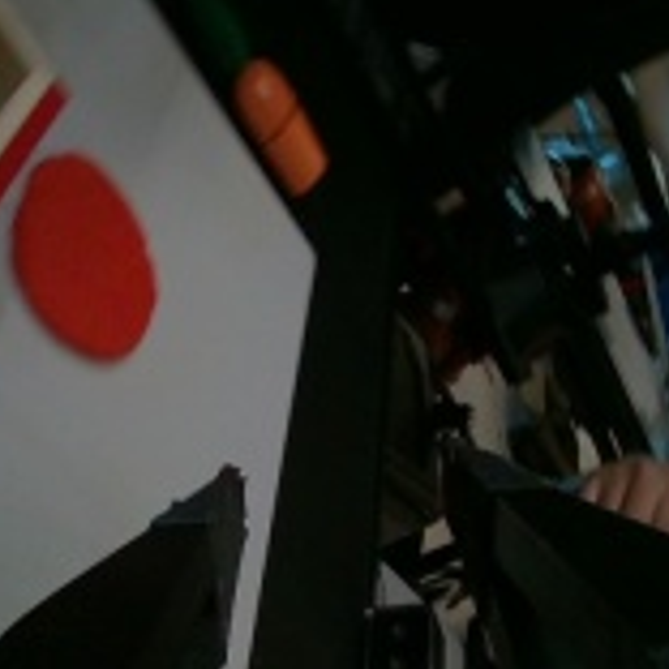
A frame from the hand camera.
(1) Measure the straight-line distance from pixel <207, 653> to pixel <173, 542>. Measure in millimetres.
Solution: 21 mm
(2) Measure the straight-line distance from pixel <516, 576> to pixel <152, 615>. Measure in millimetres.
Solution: 58 mm
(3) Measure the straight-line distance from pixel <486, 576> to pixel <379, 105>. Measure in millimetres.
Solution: 461 mm
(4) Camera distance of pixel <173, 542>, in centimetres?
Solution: 10.6 cm
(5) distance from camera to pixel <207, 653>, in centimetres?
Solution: 11.7 cm
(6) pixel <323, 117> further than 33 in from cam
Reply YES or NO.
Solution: NO
